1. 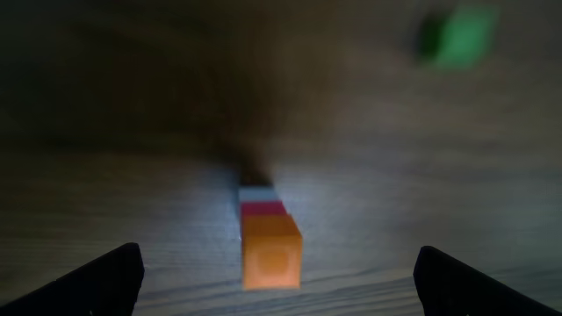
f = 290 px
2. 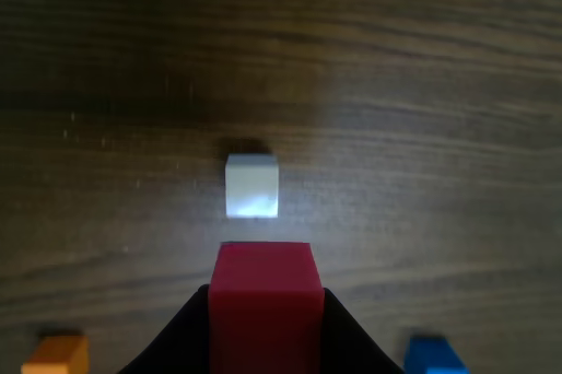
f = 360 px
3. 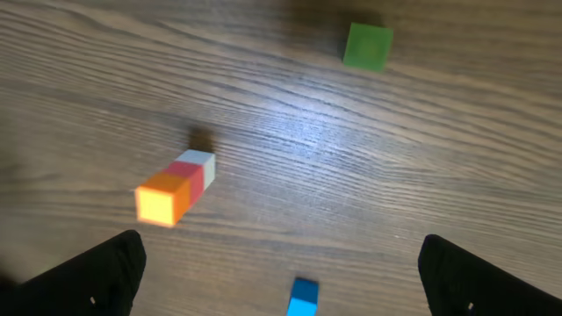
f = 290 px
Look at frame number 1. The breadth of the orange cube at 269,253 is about 1.1 inches.
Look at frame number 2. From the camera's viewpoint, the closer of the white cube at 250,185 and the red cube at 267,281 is the red cube.
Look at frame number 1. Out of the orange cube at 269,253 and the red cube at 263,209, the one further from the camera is the red cube.
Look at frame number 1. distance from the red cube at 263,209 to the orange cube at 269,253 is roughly 1.5 inches
